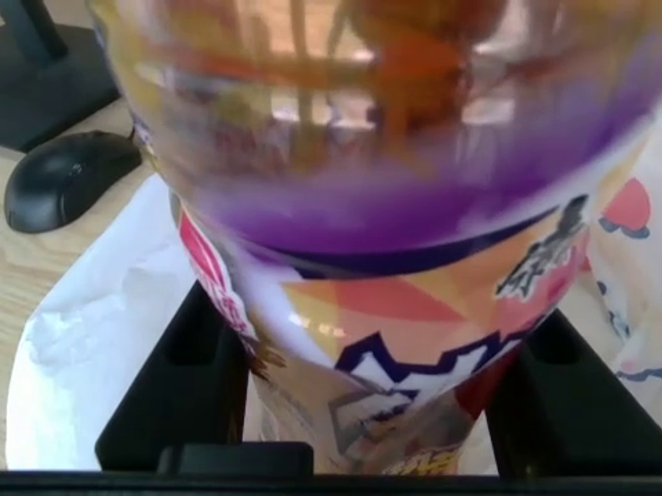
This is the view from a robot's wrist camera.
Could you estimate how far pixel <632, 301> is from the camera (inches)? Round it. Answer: 8 in
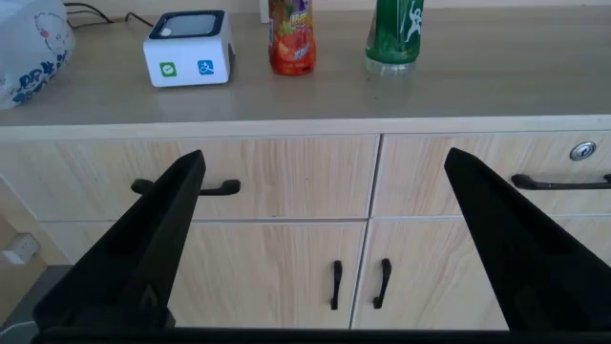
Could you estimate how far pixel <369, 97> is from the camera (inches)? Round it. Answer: 14 in
